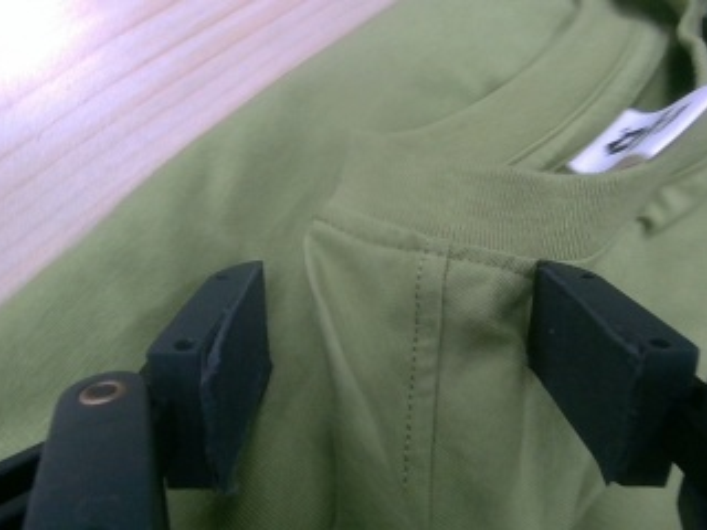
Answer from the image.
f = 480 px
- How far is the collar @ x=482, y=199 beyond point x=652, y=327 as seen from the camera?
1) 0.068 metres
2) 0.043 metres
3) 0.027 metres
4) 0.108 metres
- 2)
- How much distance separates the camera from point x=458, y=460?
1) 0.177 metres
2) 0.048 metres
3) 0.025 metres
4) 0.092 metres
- 4)
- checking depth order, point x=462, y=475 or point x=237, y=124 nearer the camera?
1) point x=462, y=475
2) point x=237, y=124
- 1)
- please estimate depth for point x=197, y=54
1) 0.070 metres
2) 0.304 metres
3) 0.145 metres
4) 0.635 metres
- 3)
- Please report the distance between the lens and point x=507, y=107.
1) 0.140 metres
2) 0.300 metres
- 1)
